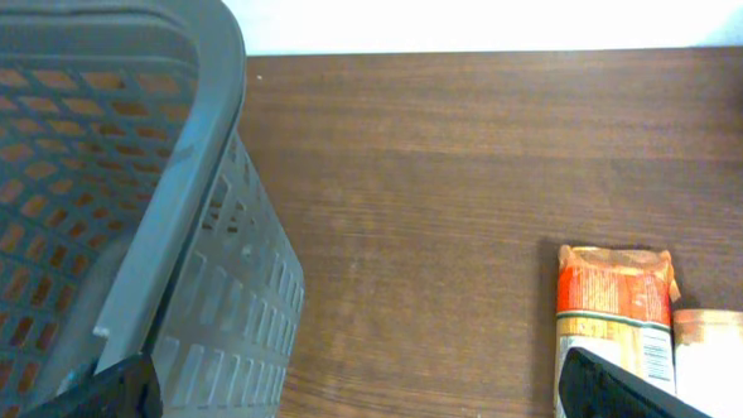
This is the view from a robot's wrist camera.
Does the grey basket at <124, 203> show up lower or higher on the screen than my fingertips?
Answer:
Higher
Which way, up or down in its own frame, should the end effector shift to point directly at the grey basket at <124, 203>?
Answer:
Down
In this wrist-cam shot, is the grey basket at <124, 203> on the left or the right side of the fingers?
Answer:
Left
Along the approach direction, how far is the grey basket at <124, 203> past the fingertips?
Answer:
311 millimeters
